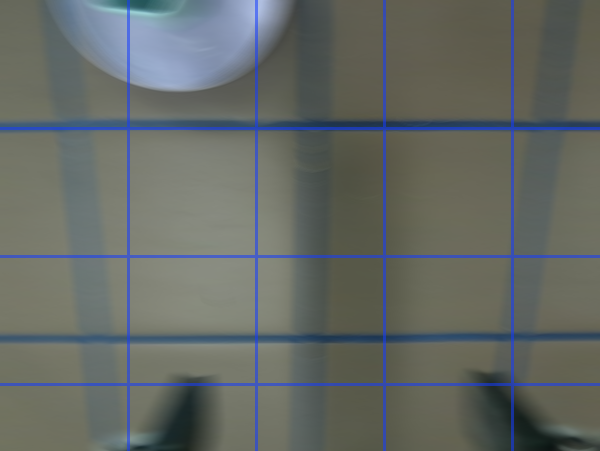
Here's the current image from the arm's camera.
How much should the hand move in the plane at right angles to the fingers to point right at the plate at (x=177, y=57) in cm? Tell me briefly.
Approximately 13 centimeters left and 19 centimeters up.

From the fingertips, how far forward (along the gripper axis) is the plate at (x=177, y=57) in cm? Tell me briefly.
About 28 centimeters, forward only.

